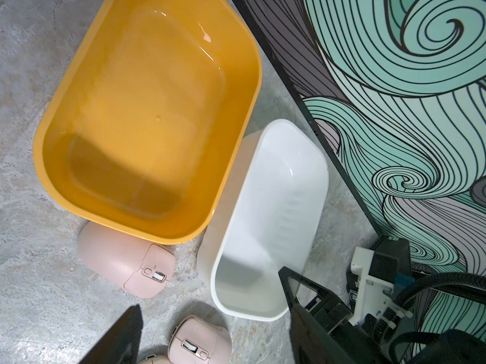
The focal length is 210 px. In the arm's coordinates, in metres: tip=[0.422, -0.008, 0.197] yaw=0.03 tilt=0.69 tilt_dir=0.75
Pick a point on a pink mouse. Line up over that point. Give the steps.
Pink mouse: at (125, 257)
Spot straight below the gripper: (138, 239)
Gap right in the image ≈ -0.013 m
Gap up in the image ≈ -0.016 m
Image right, in the arm's axes = (cos(yaw), sin(yaw)) = (cos(0.03), sin(0.03)) = (1.000, 0.030)
Image up, in the arm's axes = (-sin(yaw), cos(yaw)) = (-0.030, 1.000)
Move = gap right × image right + gap up × image up = -0.013 × (1.000, 0.030) + (-0.016) × (-0.030, 1.000) = (-0.013, -0.016) m
Target = tip + move = (0.422, -0.008) + (-0.013, -0.016) = (0.409, -0.024) m
Distance to move = √((-0.013)² + (-0.016)²) = 0.021 m
Lined up already (within 0.02 m)? 0.021 ≥ 0.02, so no
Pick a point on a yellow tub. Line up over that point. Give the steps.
Yellow tub: at (142, 126)
Spot straight below the gripper: (138, 239)
Gap right in the image ≈ 0.011 m
Gap up in the image ≈ 0.119 m
Image right, in the arm's axes = (cos(yaw), sin(yaw)) = (cos(0.03), sin(0.03)) = (1.000, 0.030)
Image up, in the arm's axes = (-sin(yaw), cos(yaw)) = (-0.030, 1.000)
Move = gap right × image right + gap up × image up = 0.011 × (1.000, 0.030) + 0.119 × (-0.030, 1.000) = (0.007, 0.119) m
Target = tip + move = (0.422, -0.008) + (0.007, 0.119) = (0.429, 0.111) m
Distance to move = √(0.007² + 0.119²) = 0.119 m
Lined up already (within 0.02 m)? 0.119 ≥ 0.02, so no
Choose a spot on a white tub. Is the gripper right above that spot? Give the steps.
White tub: at (262, 229)
Spot straight below the gripper: (138, 239)
Gap right in the image ≈ 0.205 m
Gap up in the image ≈ -0.015 m (measured parallel to the ground, though from here the point appears above the landing spot)
Image right, in the arm's axes = (cos(yaw), sin(yaw)) = (cos(0.03), sin(0.03)) = (1.000, 0.030)
Image up, in the arm's axes = (-sin(yaw), cos(yaw)) = (-0.030, 1.000)
Move = gap right × image right + gap up × image up = 0.205 × (1.000, 0.030) + (-0.015) × (-0.030, 1.000) = (0.205, -0.009) m
Target = tip + move = (0.422, -0.008) + (0.205, -0.009) = (0.627, -0.017) m
Distance to move = √(0.205² + (-0.009)²) = 0.205 m
Lined up (within 0.02 m)? 0.205 ≥ 0.02, so no
